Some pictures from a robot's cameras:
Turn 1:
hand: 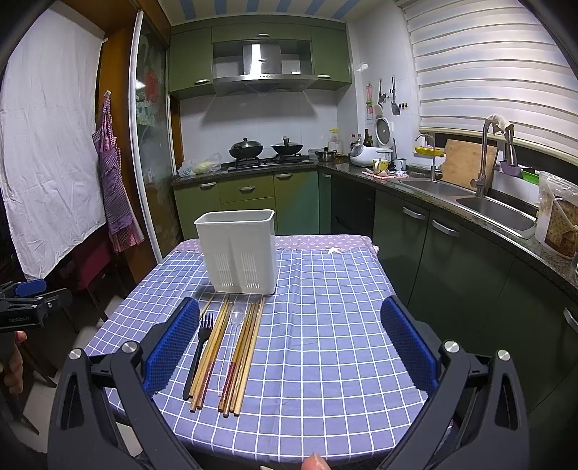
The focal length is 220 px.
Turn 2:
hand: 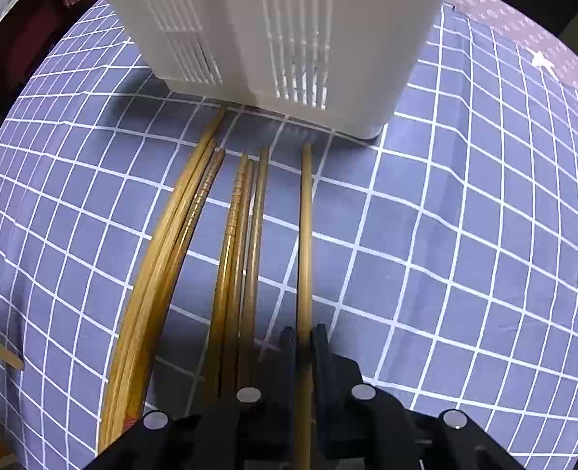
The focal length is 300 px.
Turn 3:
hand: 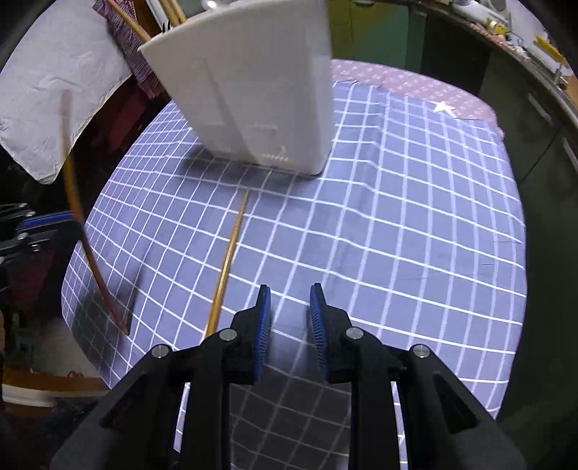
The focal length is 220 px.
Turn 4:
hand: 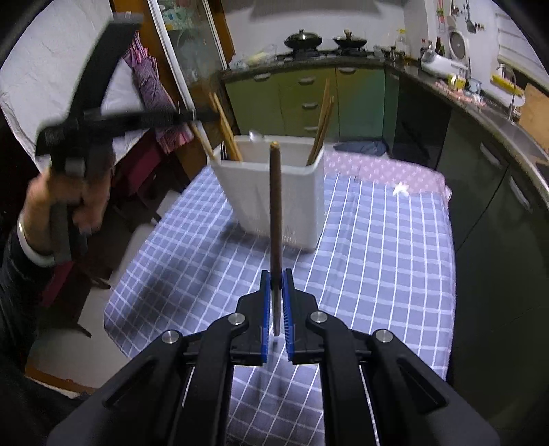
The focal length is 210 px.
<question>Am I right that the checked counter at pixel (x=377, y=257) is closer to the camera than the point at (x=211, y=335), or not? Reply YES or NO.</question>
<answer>NO.</answer>
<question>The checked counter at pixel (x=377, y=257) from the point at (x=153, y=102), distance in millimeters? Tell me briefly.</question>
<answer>About 1325 millimeters.</answer>
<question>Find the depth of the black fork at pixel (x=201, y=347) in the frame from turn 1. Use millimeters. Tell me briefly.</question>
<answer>311 millimeters.</answer>
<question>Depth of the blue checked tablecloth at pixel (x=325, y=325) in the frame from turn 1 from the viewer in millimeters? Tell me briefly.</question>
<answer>Around 349 millimeters.</answer>
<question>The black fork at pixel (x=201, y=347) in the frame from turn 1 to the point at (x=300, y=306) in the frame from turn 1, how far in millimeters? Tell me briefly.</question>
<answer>195 millimeters or so.</answer>
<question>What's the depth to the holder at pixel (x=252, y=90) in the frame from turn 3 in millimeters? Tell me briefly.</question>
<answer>126 millimeters or so.</answer>
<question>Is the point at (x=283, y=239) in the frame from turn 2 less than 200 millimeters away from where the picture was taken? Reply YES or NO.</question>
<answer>YES.</answer>
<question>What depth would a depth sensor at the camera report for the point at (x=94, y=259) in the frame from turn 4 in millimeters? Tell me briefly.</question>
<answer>Close to 1189 millimeters.</answer>
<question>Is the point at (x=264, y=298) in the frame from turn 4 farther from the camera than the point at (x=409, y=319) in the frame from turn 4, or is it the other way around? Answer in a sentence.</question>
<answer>The more distant is the point at (x=409, y=319) in the frame from turn 4.</answer>
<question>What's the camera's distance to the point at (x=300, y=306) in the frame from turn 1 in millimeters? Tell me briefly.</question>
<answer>Approximately 400 millimeters.</answer>
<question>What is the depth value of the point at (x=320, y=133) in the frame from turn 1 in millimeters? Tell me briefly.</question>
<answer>Somewhere near 2284 millimeters.</answer>
